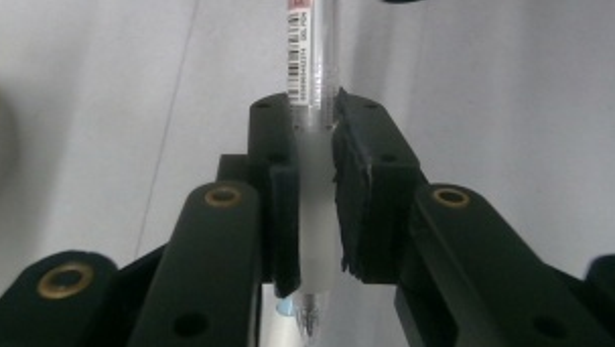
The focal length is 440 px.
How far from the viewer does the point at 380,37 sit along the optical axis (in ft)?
0.585

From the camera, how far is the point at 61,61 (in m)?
0.173

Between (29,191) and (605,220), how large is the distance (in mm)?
218

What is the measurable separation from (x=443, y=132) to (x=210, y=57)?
9.6 cm

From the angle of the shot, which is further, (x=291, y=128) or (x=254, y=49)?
(x=254, y=49)

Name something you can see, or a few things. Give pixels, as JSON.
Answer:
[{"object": "clear pen", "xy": [311, 53]}]

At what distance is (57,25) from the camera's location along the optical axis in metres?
0.176

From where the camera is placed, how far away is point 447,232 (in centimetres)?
6.7

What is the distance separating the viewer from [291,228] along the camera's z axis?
78 mm

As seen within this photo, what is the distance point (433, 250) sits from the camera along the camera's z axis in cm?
6.8

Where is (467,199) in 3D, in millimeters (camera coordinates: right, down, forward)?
(27, 4, 76)

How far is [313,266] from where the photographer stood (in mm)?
99

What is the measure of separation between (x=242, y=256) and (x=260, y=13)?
5.56 inches

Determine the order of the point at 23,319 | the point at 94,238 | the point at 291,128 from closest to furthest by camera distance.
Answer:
the point at 23,319 < the point at 291,128 < the point at 94,238

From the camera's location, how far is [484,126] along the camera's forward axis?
17.3cm

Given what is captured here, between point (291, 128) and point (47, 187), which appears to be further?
point (47, 187)

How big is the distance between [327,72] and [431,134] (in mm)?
91

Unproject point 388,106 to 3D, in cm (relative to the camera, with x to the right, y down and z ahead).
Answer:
(3.1, -2.6, 17.4)
